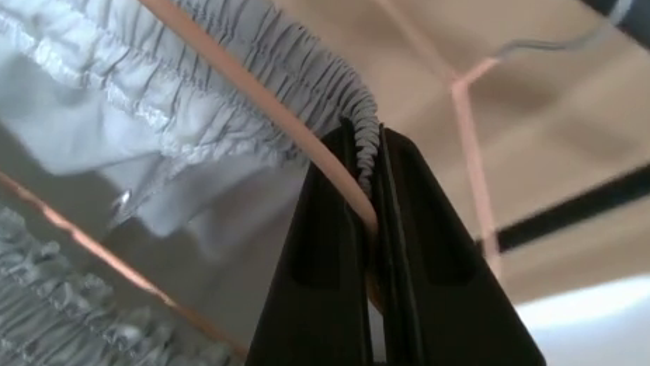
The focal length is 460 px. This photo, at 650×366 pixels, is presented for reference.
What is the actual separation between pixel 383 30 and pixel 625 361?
0.871m

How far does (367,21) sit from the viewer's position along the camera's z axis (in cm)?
51.5

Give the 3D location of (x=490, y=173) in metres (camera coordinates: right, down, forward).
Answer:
(0.297, -0.018, 0.806)

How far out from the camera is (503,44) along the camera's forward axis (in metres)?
0.534

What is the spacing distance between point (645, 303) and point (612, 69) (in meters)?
0.585

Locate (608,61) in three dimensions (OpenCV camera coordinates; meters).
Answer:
(0.360, -0.155, 0.558)

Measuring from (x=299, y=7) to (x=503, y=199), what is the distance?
1.865ft

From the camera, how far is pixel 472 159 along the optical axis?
2.488 ft

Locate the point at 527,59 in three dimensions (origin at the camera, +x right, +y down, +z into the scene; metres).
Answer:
(0.256, -0.156, 0.562)

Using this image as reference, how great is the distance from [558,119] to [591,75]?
0.331 feet

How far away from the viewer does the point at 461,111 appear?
25.84 inches

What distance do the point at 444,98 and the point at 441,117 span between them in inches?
1.63

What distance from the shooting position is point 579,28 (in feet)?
1.669

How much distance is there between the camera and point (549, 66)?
0.572 metres

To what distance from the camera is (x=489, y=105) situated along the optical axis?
0.652 metres

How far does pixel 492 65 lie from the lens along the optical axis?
1.837ft

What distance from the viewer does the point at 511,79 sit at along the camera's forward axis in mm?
595
